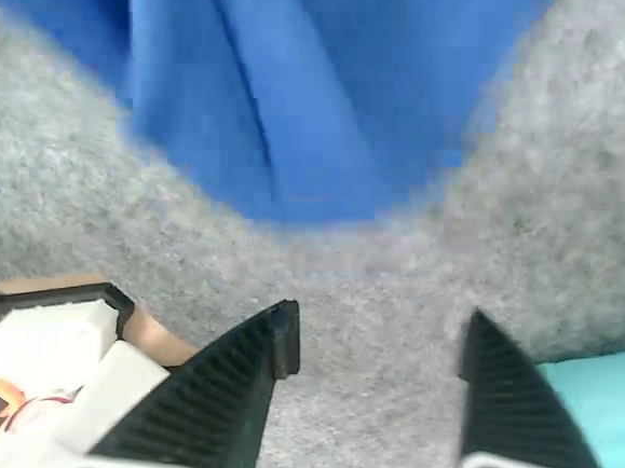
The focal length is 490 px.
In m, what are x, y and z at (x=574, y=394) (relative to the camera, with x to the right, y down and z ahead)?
(0.102, 0.063, 0.186)

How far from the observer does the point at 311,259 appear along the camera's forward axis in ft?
0.64

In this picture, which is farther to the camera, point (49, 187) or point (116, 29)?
point (49, 187)

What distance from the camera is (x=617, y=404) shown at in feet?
0.58

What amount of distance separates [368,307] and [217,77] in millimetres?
106

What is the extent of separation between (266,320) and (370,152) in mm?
75

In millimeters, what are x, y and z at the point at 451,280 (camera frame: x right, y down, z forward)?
(55, 18, 189)

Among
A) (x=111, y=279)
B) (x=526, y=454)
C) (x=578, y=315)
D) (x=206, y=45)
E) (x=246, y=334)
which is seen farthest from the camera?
(x=111, y=279)

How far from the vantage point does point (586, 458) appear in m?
0.08

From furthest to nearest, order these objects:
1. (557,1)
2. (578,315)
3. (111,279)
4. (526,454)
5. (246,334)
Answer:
(111,279)
(578,315)
(557,1)
(246,334)
(526,454)

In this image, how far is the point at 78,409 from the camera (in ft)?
0.66

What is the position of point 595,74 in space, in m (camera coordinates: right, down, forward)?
(0.086, -0.049, 0.146)

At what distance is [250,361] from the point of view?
0.353ft

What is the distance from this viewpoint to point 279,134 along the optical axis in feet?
0.56

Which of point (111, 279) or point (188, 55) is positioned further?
point (111, 279)

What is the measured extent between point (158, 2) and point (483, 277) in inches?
5.80

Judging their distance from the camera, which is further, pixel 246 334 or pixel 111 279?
pixel 111 279

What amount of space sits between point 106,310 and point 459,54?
0.17m

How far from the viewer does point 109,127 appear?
7.02 inches

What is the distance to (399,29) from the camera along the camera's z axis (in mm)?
148

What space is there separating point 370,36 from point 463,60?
0.03 m

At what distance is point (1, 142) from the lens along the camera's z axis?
0.19 metres

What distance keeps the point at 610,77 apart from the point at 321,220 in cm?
10.5
